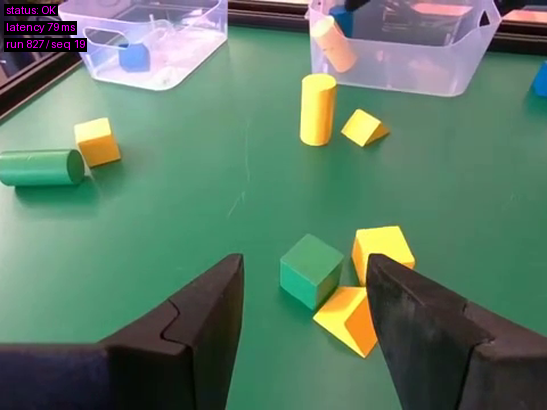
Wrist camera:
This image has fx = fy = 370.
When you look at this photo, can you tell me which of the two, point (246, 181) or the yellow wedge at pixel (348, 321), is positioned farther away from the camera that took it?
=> point (246, 181)
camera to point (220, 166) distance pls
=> 34.4 cm
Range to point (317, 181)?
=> 32.7 cm
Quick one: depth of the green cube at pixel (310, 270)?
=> 22.4 cm
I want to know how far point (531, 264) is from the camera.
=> 26.0 cm
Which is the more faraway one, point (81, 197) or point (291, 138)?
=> point (291, 138)
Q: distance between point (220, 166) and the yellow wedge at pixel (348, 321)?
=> 19.0 cm
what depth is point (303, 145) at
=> 36.3 cm
